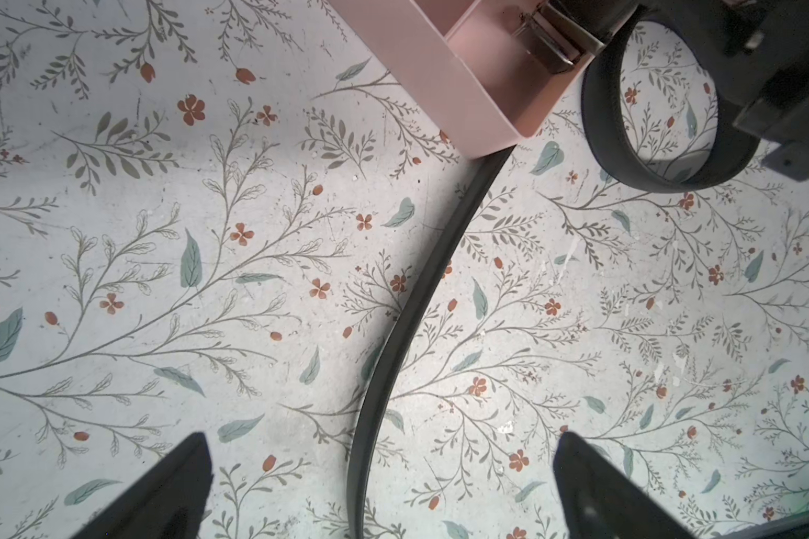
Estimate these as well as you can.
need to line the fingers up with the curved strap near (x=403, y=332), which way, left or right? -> right
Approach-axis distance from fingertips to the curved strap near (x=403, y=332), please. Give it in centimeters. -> 13.4
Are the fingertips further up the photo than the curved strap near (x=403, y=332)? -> no
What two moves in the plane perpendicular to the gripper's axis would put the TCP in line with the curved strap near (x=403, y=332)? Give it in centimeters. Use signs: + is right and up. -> 1.6, -7.1
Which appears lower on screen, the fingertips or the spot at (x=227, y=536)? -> the spot at (x=227, y=536)
